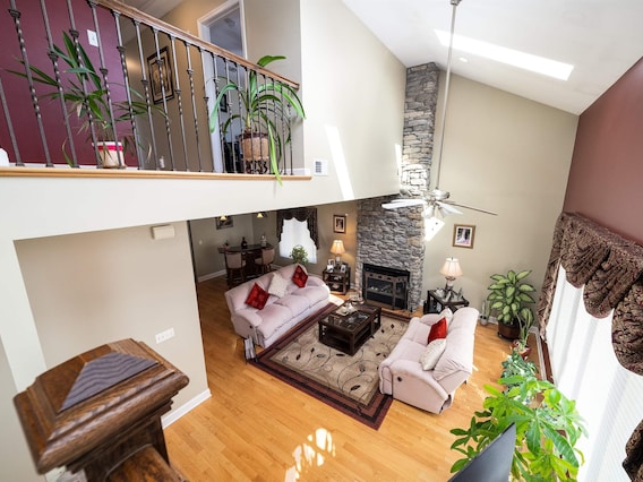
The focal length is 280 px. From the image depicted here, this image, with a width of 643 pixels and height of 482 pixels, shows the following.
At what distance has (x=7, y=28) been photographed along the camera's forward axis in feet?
7.87

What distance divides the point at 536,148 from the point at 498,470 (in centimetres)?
475

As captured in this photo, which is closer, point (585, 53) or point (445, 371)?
point (585, 53)

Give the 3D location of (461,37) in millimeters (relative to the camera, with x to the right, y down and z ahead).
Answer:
(1565, -2268, 3100)

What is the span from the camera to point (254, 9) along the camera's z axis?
3.05 m

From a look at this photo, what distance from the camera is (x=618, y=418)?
178cm

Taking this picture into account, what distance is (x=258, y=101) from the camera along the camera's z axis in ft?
7.77

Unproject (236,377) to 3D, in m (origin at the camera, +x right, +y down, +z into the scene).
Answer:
(-1.21, 1.94, 4.01)

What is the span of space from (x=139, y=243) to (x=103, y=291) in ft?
1.72

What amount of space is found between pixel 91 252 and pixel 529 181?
19.3ft

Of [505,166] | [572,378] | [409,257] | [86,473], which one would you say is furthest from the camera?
[409,257]

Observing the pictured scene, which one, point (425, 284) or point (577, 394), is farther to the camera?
point (425, 284)

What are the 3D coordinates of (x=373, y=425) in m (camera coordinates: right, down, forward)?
(0.59, 2.11, 3.18)

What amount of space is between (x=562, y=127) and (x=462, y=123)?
1.40 m

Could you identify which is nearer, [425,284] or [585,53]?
[585,53]

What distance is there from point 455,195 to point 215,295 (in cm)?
578

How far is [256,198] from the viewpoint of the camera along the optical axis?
2.30 meters

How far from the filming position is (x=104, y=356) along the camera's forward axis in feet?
1.54

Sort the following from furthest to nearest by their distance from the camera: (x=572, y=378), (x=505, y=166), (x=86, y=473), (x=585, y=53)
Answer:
(x=505, y=166), (x=572, y=378), (x=585, y=53), (x=86, y=473)

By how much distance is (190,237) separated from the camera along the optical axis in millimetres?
7406

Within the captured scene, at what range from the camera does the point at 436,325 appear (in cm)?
390

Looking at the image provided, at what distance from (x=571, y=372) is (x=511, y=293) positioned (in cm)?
189

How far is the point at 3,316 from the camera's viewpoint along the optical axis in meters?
1.26
